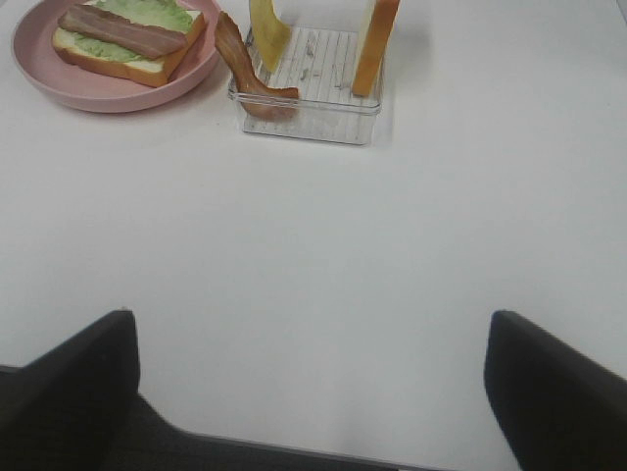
If this photo were rotated 90 degrees counterclockwise, would the sandwich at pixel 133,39 be above or below the white bread slice at pixel 377,25?
below

If grasping right here misses the white bread slice at pixel 377,25, was the gripper too far to the right or left in the camera view?
left

Facing the same way as the lens, would the sandwich be off to your left or right?
left

